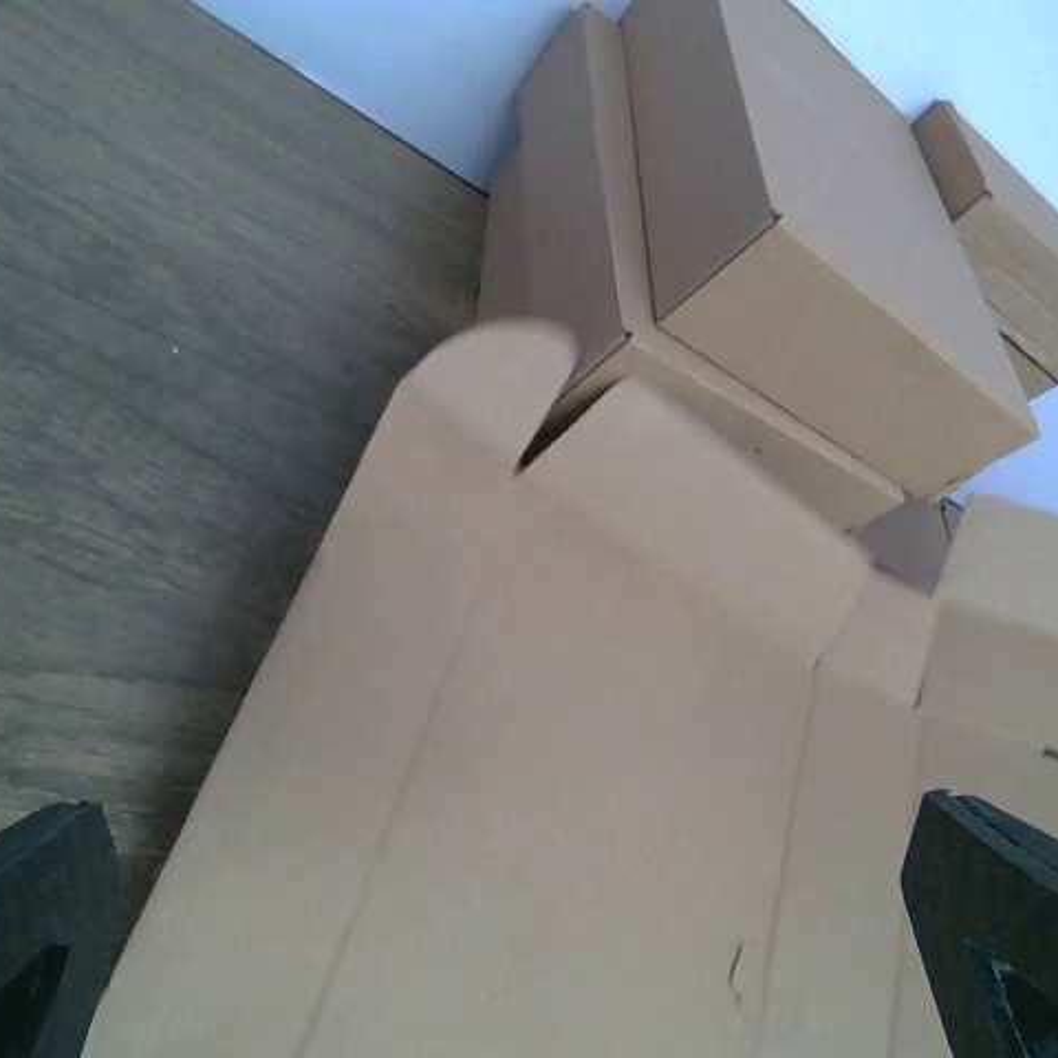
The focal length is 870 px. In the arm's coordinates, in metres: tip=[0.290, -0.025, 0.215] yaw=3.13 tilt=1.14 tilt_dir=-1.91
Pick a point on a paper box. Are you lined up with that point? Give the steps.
Paper box: at (585, 750)
Where the gripper would land if it went straight down: (80, 1014)
Offset right in the picture ≈ 0.137 m
Offset up in the picture ≈ 0.087 m
Picture right, in the arm's axes = (cos(yaw), sin(yaw)) = (cos(3.13), sin(3.13)) = (-1.000, 0.012)
Picture up, in the arm's axes = (-sin(yaw), cos(yaw)) = (-0.012, -1.000)
Move = offset right × picture right + offset up × picture up = 0.137 × (-1.000, 0.012) + 0.087 × (-0.012, -1.000) = (-0.138, -0.085) m
Target = tip + move = (0.290, -0.025) + (-0.138, -0.085) = (0.152, -0.110) m
Distance to move = √((-0.138)² + (-0.085)²) = 0.162 m
Lined up (within 0.02 m)? 0.162 ≥ 0.02, so no
